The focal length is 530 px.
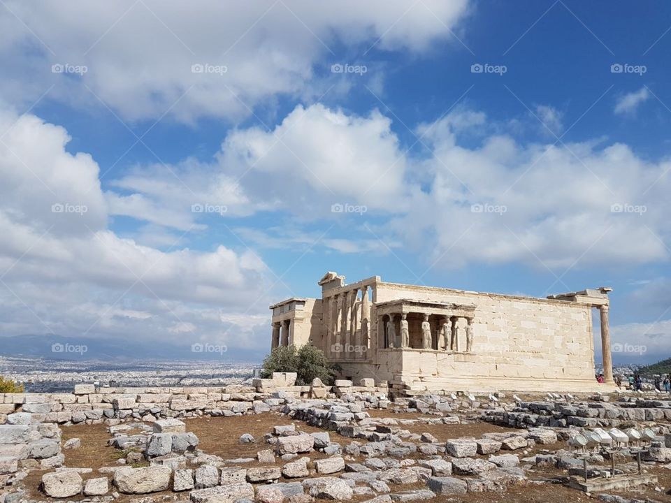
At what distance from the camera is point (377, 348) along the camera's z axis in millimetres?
28109

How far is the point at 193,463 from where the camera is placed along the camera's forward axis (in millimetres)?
9523

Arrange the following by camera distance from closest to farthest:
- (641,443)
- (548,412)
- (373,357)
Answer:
(641,443) < (548,412) < (373,357)

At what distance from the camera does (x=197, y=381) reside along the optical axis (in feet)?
170

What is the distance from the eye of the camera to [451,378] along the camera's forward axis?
88.2 feet

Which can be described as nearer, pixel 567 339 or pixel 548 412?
pixel 548 412

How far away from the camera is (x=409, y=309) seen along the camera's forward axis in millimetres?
26672

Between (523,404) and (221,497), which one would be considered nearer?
(221,497)

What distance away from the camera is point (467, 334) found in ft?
93.8

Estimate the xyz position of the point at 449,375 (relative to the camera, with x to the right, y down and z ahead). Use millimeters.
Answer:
(5800, 6297, 26938)

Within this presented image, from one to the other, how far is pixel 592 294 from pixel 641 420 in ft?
69.0

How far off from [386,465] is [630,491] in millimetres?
4034

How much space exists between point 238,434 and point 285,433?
1.95 meters

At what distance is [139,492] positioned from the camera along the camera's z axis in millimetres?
7914

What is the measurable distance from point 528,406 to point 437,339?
10.6 metres

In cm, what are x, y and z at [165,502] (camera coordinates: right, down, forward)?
(-242, 358, 755)

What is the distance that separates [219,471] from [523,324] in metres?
27.4

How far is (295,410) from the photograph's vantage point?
59.8ft

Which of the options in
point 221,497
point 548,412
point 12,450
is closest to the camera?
point 221,497

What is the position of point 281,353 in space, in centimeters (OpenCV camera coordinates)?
(-290, 545, 2842)

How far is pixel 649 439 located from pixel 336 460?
26.6 ft

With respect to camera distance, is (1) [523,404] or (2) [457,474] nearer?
(2) [457,474]

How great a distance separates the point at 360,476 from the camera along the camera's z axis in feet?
29.2
